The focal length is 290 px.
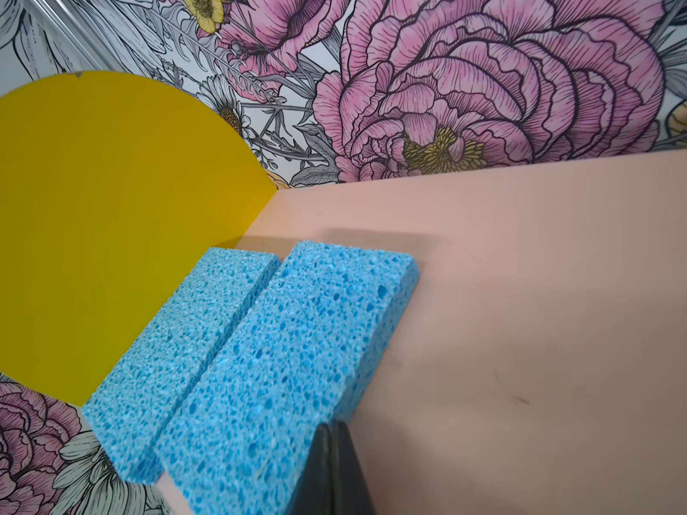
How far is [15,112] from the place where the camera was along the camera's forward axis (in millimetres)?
134

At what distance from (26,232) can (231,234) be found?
0.115 metres

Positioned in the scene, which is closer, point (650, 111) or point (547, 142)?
point (650, 111)

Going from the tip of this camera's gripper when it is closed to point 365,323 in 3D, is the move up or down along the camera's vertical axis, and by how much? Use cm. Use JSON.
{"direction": "up", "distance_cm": 3.0}

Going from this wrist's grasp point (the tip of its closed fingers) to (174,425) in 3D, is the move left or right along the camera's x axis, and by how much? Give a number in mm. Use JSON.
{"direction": "left", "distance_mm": 70}

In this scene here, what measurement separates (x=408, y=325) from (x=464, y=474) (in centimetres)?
5.1

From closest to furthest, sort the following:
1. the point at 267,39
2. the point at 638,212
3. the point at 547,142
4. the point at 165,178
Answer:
the point at 638,212 → the point at 165,178 → the point at 547,142 → the point at 267,39

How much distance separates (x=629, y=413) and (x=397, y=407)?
63 millimetres

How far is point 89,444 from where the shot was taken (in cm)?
47.1

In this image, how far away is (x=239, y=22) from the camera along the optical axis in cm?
35.2

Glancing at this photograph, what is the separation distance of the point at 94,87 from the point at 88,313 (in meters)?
0.118

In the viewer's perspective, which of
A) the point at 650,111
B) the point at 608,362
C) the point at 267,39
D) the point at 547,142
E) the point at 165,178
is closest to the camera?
the point at 608,362

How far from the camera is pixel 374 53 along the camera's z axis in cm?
31.6

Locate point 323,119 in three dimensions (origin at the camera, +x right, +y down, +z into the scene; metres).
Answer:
(-0.029, -0.173, 0.400)

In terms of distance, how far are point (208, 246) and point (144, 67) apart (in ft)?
1.399

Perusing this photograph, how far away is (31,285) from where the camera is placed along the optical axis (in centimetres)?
14.0

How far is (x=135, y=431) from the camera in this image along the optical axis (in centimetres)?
12.9

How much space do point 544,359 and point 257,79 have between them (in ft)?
1.430

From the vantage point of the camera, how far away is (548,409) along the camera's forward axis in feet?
0.283

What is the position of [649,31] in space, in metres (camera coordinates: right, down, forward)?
(0.222, -0.154, 0.229)

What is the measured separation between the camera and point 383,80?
33.2 cm

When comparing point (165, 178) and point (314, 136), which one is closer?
point (165, 178)

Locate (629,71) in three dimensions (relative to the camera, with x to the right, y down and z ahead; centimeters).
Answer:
(22.6, -13.8, 24.7)

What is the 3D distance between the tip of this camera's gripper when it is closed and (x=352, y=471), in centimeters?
2.7

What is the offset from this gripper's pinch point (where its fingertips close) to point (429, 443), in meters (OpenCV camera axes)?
(0.033, 0.001, 0.001)

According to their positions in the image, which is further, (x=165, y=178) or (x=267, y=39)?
(x=267, y=39)

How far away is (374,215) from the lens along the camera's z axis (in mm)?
180
